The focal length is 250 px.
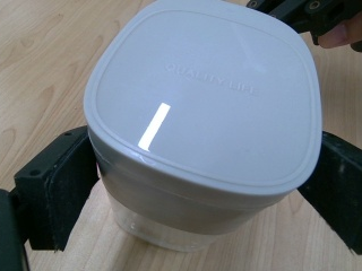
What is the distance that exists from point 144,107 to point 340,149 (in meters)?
0.063

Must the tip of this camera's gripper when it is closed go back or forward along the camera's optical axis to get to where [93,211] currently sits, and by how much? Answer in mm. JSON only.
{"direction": "forward", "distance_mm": 50}

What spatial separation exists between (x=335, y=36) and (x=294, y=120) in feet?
0.391

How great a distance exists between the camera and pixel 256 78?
81 mm

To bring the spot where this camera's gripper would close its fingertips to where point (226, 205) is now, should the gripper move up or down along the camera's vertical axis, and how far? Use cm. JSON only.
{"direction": "down", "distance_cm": 1.7}

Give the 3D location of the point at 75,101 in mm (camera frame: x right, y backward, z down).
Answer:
(-92, -208, -29)

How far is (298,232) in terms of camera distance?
176mm

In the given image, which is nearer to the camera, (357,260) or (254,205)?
(254,205)

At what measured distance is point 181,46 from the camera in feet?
0.274

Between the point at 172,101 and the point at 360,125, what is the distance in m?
0.240

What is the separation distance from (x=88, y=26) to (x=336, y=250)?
304 mm

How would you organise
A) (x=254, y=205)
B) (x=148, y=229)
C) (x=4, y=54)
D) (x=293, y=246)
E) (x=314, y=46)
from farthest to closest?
(x=314, y=46), (x=4, y=54), (x=293, y=246), (x=148, y=229), (x=254, y=205)

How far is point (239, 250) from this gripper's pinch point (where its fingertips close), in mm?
96

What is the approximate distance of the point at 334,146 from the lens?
82 millimetres

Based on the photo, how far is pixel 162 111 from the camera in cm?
7.1

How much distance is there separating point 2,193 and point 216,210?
0.059m

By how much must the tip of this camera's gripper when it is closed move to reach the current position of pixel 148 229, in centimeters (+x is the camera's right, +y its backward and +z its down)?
(-1.9, 0.0, 4.1)

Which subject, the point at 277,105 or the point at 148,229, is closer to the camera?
the point at 277,105

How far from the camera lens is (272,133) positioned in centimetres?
7.2

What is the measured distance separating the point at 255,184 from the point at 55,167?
0.056m

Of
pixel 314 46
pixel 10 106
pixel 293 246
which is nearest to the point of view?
pixel 293 246

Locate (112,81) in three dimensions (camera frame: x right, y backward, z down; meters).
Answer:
(-0.021, -0.074, -0.016)

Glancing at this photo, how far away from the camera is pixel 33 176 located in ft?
0.208

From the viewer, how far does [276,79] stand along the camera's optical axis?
3.20 inches

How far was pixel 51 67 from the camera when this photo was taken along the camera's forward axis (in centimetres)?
22.7

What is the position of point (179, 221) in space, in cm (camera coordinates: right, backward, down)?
(-0.1, -8.8, 3.1)

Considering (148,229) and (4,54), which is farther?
(4,54)
